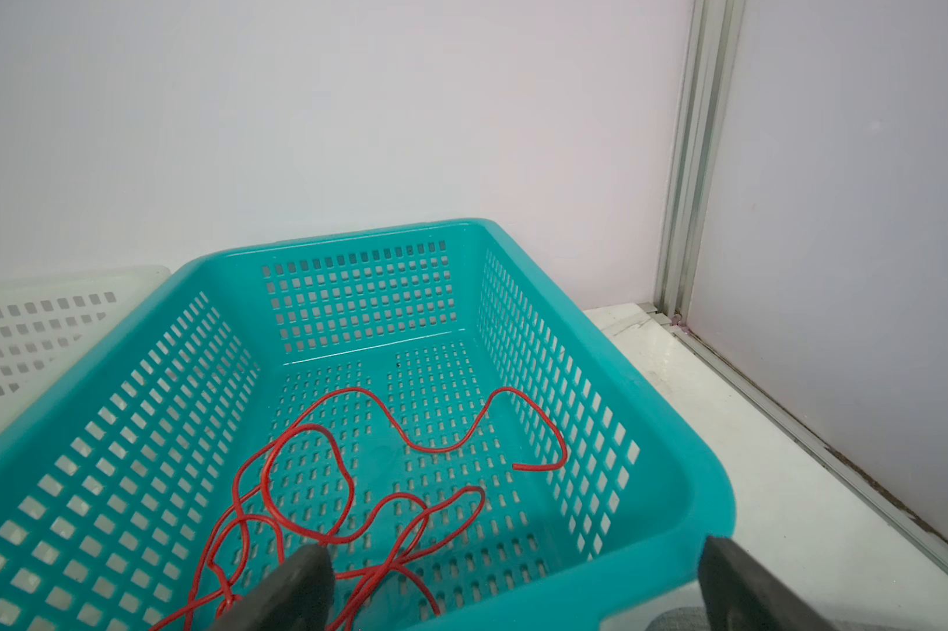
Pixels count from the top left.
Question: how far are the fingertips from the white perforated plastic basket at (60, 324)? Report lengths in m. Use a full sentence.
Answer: Right now, the white perforated plastic basket at (60, 324) is 0.419 meters from the gripper tips.

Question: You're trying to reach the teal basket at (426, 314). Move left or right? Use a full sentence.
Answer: Measured against the claw, the teal basket at (426, 314) lies left.

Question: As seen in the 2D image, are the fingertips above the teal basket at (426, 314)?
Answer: No.

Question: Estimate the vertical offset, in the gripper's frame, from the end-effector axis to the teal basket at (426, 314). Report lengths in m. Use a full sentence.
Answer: The up/down offset of the teal basket at (426, 314) from the tool axis, in the gripper's own frame, is 0.075 meters down.

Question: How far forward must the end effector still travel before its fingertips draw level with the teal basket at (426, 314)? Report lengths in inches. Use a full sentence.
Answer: The approach-axis offset between the TCP and the teal basket at (426, 314) is 12.1 inches.

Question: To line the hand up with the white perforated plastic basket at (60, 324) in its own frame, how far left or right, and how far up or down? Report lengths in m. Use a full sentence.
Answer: The sideways and vertical offset from the gripper's axis to the white perforated plastic basket at (60, 324) is 0.353 meters left and 0.045 meters down.

